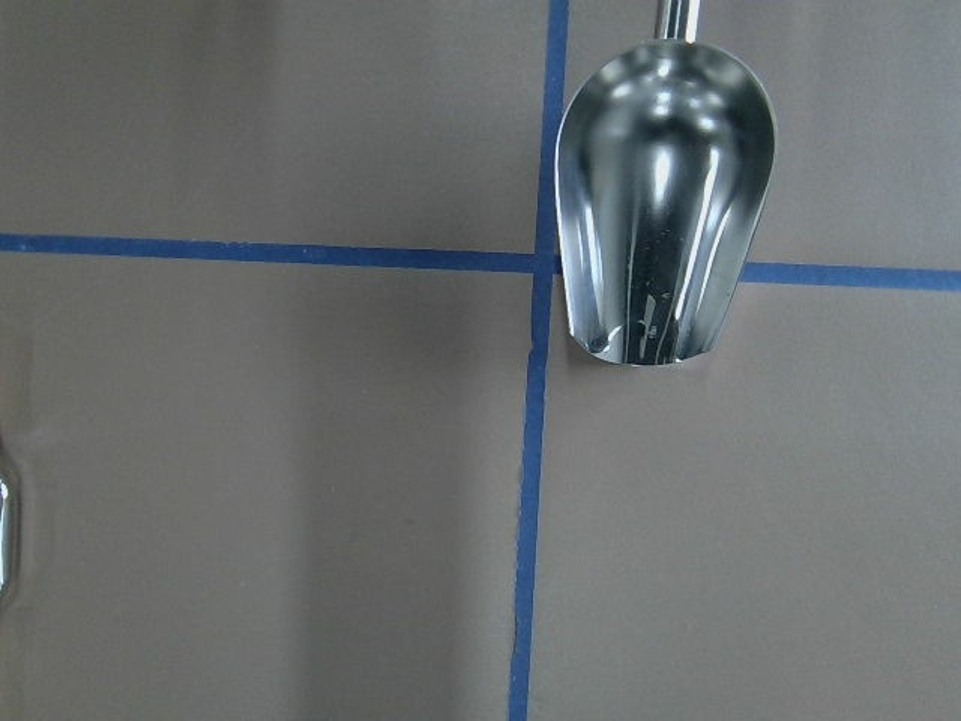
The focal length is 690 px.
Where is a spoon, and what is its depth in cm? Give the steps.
Position in the image: (665, 141)
Endpoints: (556, 182), (766, 182)
Apparent size = 766 − 556 = 210 px
Actual size ≈ 9.4 cm
Distance from the camera = focal length × actual size ÷ apparent size = 690 × 9.4 ÷ 210 = 30.9 cm
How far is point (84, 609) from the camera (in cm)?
38.5
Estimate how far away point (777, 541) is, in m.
0.349
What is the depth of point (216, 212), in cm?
37.5
